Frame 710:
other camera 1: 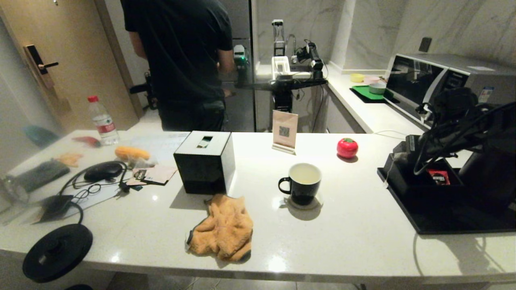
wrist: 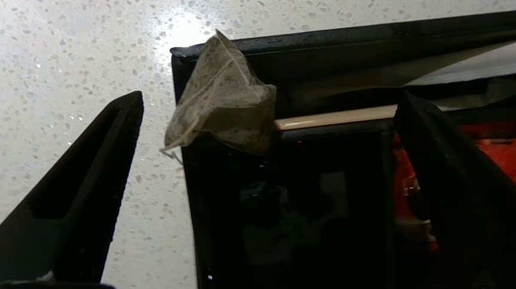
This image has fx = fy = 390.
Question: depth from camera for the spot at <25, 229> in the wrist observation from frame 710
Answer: 0.071 metres

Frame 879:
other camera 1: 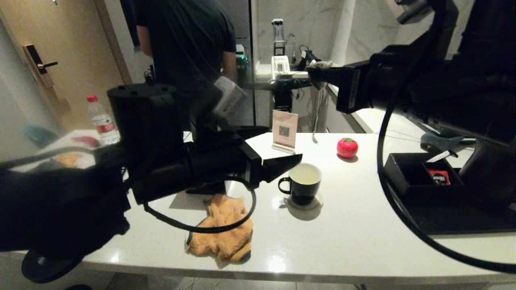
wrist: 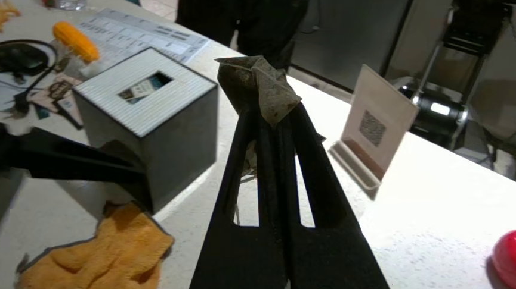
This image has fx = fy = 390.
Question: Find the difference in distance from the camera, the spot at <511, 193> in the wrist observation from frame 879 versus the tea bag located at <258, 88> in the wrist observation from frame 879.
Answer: 0.473 metres

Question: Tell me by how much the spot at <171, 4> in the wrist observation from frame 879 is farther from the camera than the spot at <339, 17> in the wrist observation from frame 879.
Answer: 0.808 metres

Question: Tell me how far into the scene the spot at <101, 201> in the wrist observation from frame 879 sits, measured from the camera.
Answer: 0.532 metres

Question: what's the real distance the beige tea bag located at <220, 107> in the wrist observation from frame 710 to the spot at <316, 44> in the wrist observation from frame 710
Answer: 0.048 metres

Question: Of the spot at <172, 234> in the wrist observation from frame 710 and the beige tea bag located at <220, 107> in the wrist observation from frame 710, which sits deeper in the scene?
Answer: the spot at <172, 234> in the wrist observation from frame 710

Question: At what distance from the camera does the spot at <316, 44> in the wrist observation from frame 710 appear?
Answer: 0.146 metres

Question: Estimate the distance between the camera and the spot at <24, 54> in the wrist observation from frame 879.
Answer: 0.709 metres

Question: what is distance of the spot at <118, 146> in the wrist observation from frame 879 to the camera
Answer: 0.463 metres

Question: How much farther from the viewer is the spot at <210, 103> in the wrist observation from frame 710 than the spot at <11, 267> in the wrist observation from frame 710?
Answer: 0.062 metres

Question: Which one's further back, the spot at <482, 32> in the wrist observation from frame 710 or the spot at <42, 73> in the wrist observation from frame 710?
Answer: the spot at <42, 73> in the wrist observation from frame 710

